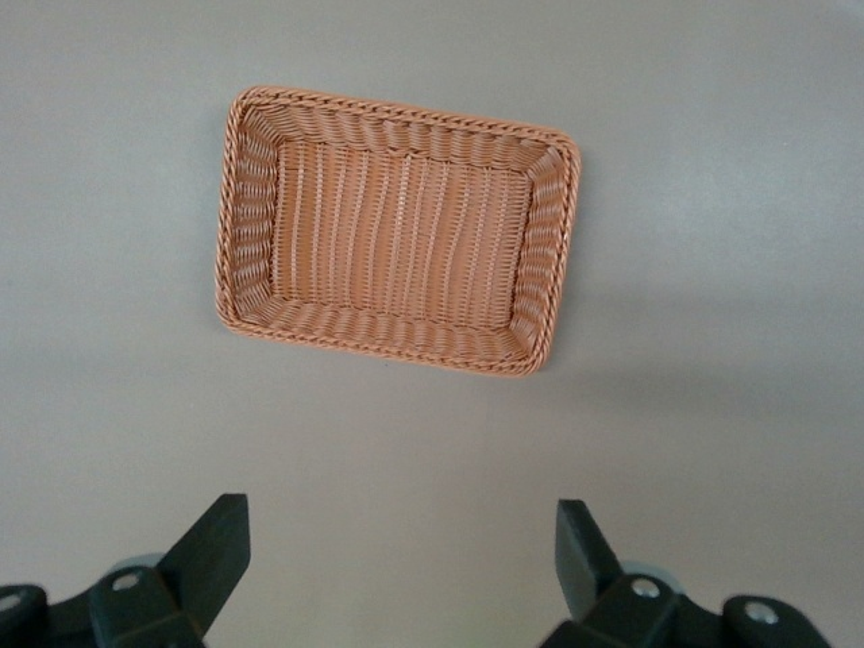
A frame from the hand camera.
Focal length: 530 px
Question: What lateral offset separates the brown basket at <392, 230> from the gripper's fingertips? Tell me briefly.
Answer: About 1.5 inches left, I think.

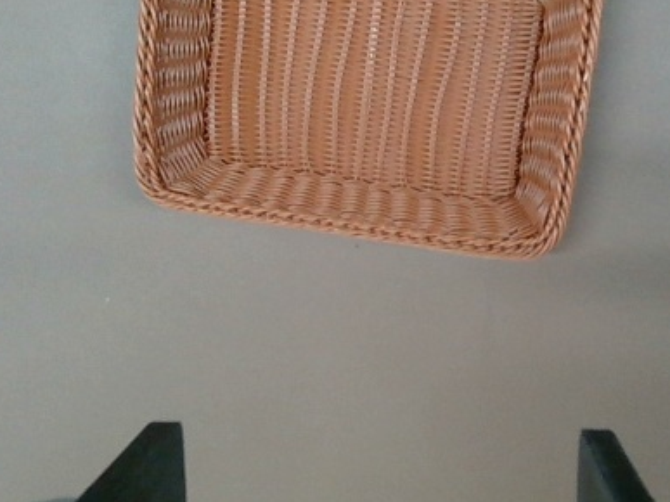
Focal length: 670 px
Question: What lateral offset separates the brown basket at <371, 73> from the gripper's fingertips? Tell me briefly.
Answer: About 1.4 inches left, I think.

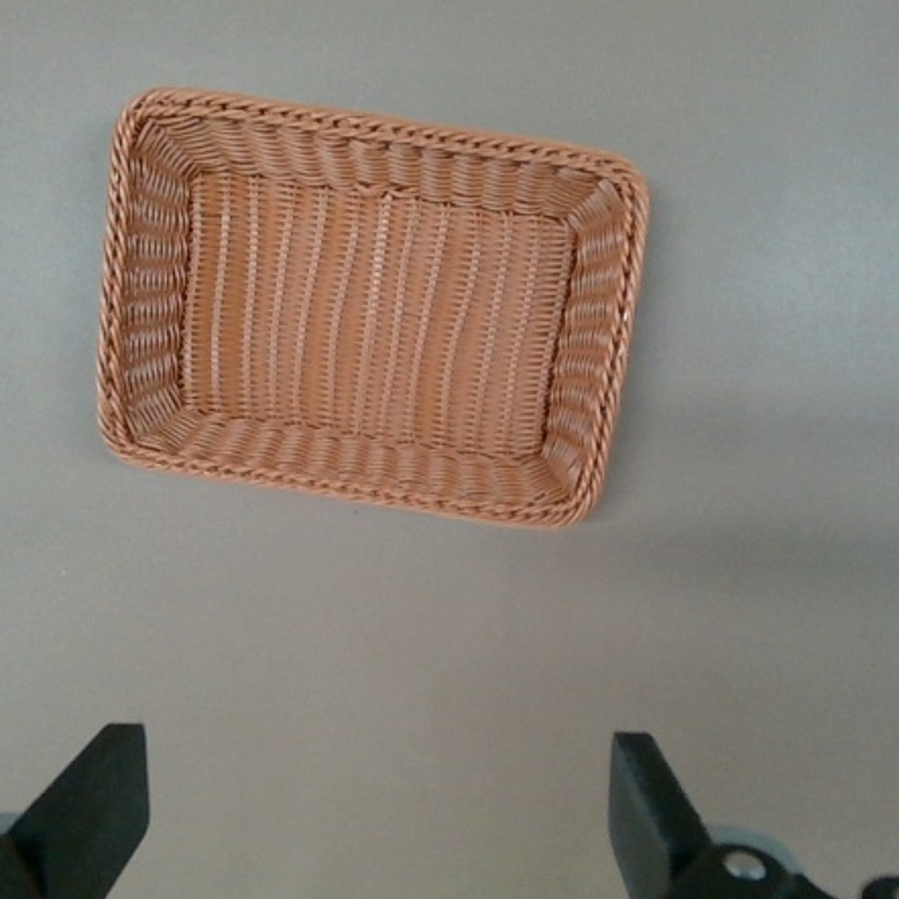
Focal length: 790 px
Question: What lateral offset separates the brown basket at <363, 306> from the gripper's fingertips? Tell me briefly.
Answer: About 1.5 inches left, I think.

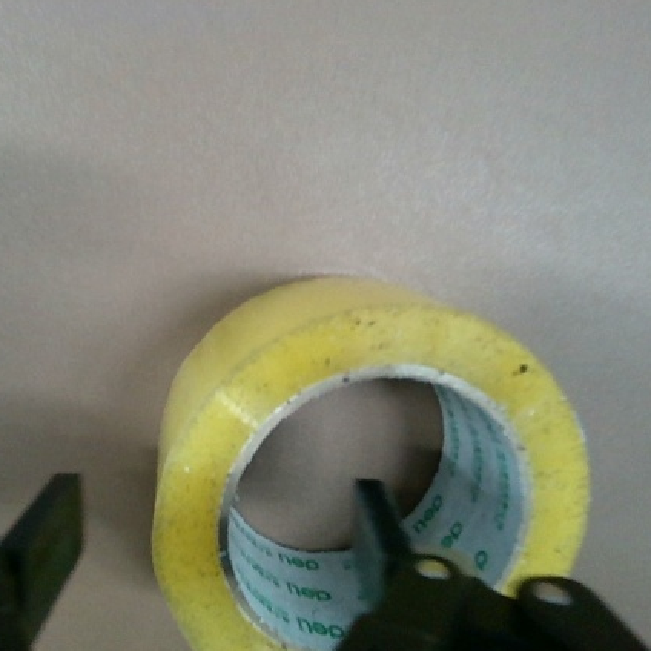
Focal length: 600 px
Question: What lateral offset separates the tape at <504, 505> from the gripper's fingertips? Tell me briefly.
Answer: About 3.0 inches right, I think.

